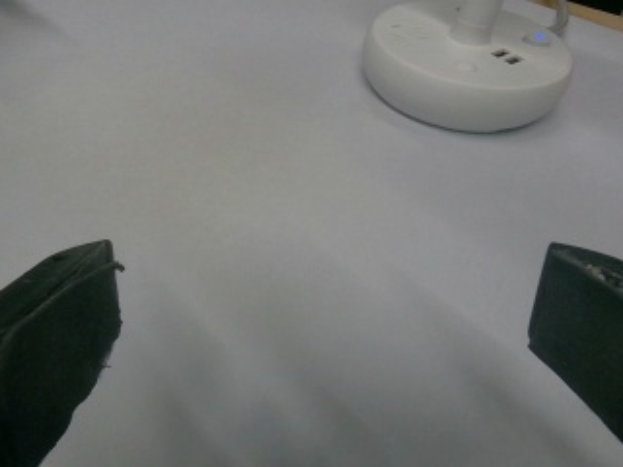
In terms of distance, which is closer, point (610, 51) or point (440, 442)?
point (440, 442)

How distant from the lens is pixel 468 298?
6.63 inches

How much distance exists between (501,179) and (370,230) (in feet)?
0.260

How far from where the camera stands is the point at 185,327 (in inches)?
5.80

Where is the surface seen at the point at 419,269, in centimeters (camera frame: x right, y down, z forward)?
(4.3, 1.5, 17.6)

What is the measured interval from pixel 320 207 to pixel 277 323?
0.206 ft

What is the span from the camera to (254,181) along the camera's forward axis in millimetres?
200

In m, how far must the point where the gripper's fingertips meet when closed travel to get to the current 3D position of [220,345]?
0.056

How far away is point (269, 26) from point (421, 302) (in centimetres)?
24.5

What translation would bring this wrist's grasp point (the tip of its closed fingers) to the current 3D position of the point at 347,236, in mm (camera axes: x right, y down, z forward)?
(15, -5, 71)

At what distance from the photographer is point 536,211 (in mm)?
205

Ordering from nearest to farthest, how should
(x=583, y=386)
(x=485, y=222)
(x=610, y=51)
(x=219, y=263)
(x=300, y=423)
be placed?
(x=583, y=386), (x=300, y=423), (x=219, y=263), (x=485, y=222), (x=610, y=51)

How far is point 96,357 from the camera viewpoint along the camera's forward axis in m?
0.074

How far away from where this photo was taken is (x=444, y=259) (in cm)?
18.0

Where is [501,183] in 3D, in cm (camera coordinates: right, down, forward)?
(9.3, -2.5, 21.6)

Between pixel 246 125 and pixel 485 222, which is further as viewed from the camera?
pixel 246 125

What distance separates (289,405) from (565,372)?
8.0cm

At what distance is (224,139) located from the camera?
220 mm

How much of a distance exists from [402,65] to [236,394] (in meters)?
0.187

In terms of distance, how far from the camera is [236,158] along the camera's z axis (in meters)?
0.210

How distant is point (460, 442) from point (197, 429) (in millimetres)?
80

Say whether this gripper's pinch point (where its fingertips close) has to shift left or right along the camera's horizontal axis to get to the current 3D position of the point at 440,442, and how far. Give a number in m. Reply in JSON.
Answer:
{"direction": "right", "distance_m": 0.039}

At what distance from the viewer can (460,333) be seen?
158 mm

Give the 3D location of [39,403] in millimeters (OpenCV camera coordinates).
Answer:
(-40, 25, 60)

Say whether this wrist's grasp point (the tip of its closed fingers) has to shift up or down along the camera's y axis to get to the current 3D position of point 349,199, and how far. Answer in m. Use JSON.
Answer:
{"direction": "up", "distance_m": 0.022}

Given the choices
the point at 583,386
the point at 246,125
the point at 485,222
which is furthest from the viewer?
the point at 246,125
